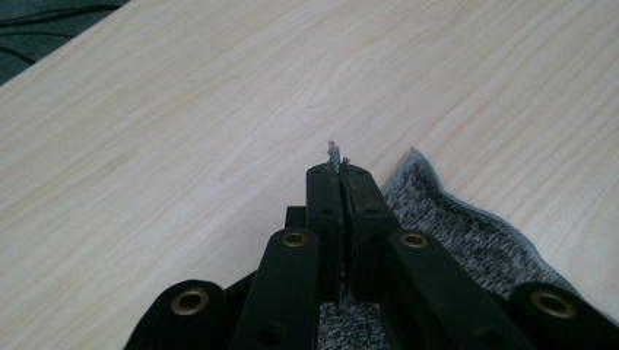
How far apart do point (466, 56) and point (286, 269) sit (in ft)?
0.697

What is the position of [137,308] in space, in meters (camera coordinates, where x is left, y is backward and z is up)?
(0.098, -0.180, -0.076)

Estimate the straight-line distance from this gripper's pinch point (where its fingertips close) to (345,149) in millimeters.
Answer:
91

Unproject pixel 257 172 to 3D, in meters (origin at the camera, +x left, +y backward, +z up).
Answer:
(0.033, -0.200, 0.002)

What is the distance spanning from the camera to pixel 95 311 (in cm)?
18.1

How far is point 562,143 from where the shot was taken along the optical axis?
19.2 cm

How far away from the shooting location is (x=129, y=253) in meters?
0.190

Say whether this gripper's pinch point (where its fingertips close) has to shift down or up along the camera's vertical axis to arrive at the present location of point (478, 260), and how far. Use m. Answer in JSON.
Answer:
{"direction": "down", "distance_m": 0.040}

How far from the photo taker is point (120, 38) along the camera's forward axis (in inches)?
9.52

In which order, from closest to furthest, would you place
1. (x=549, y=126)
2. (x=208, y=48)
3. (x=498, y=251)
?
1. (x=498, y=251)
2. (x=549, y=126)
3. (x=208, y=48)

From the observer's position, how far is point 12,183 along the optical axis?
0.210 m

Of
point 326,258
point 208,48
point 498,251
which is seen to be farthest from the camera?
point 208,48

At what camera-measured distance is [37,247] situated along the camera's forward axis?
19.5 cm

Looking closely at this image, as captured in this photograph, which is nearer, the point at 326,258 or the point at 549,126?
the point at 326,258

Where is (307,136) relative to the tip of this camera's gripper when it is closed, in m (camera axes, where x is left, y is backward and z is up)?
(0.011, -0.091, 0.033)

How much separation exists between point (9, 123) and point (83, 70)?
0.062 metres

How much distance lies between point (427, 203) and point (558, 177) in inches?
3.15

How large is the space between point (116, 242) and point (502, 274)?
0.736ft

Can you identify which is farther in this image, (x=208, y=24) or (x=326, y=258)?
(x=208, y=24)

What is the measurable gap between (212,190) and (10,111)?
0.549ft

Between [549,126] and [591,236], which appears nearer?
[591,236]

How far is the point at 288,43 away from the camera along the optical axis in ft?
0.750

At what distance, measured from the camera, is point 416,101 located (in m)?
0.207

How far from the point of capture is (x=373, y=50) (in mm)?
221

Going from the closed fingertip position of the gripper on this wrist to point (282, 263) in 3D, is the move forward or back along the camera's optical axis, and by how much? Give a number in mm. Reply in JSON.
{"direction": "back", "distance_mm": 47}

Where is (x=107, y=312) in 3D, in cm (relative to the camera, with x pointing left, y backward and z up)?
(11.6, -18.0, -7.9)

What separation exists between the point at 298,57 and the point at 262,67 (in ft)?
0.088
